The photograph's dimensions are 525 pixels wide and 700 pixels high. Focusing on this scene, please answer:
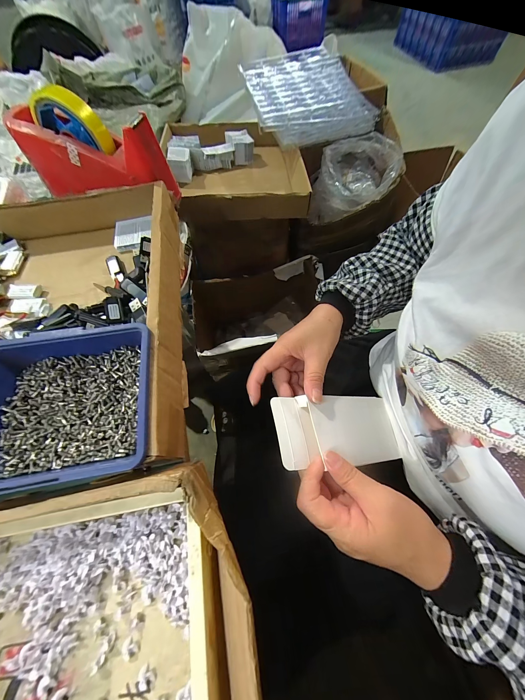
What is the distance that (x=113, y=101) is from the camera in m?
0.971

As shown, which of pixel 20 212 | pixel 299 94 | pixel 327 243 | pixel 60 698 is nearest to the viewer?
pixel 60 698

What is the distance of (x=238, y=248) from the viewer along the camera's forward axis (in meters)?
0.760

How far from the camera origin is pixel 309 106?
578 mm

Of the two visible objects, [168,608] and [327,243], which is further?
[327,243]

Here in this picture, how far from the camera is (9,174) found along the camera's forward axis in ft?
2.681

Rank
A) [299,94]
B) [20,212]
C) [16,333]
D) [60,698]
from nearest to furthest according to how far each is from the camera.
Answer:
[60,698] < [16,333] < [20,212] < [299,94]

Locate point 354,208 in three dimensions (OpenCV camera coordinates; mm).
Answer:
(259, -397, 683)

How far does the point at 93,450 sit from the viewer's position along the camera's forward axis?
196 mm

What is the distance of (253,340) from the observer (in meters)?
0.703

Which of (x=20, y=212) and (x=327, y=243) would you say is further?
(x=327, y=243)

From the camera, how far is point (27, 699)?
0.156 meters

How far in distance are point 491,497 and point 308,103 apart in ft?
2.656

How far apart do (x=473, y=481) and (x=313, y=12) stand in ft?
8.892

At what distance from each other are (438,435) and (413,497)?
13.2cm

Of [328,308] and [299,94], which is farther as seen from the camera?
[299,94]

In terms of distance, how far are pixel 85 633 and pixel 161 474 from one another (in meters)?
0.120

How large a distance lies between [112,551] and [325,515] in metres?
0.164

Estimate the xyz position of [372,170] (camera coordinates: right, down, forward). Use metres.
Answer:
(0.330, -0.542, 0.732)

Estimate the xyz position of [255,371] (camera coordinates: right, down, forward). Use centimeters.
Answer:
(-0.8, 2.2, 25.6)

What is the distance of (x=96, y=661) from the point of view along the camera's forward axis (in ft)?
0.528

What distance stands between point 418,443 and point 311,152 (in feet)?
2.467

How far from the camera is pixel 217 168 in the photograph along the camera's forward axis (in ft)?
2.270
